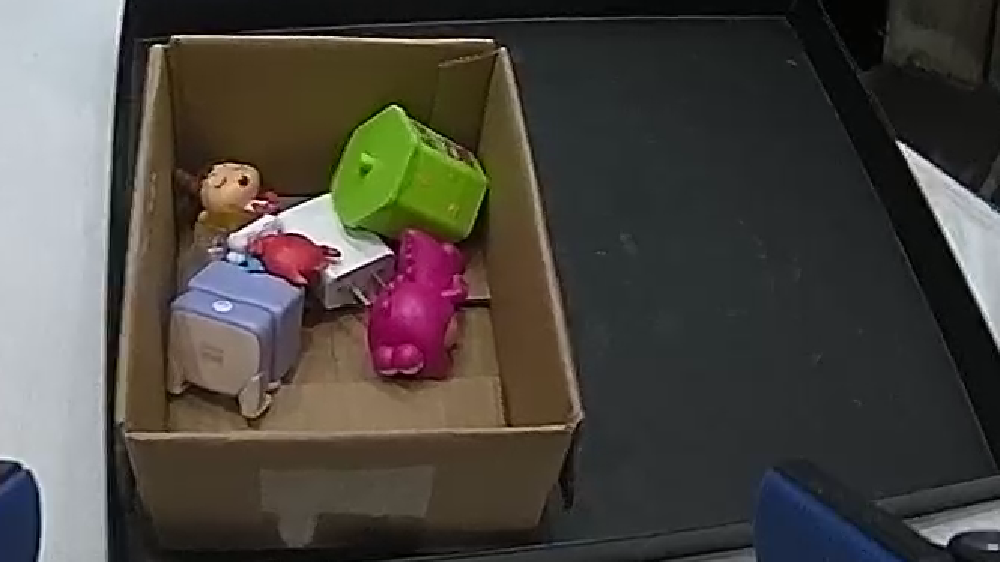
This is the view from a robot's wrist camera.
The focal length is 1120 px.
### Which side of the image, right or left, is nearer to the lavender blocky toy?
left

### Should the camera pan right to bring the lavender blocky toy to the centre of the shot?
no

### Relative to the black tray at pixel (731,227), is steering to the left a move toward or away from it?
away from

